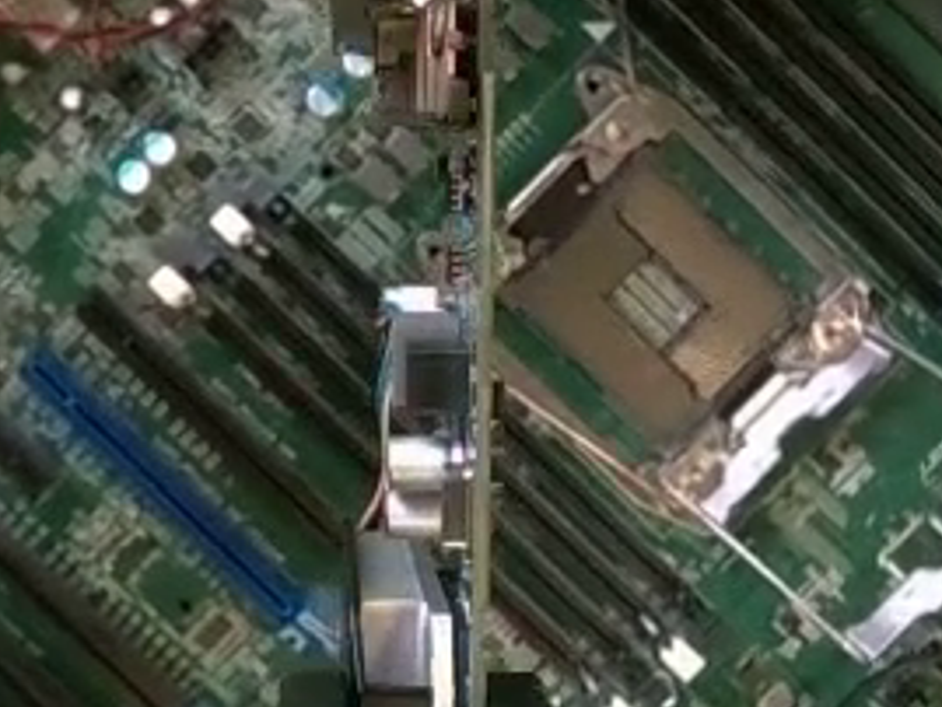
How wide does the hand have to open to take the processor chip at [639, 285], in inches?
1.9 in
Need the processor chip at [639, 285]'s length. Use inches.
2.6 in
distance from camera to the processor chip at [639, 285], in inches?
13.1 in
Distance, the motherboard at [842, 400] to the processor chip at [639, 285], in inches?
2.1 in
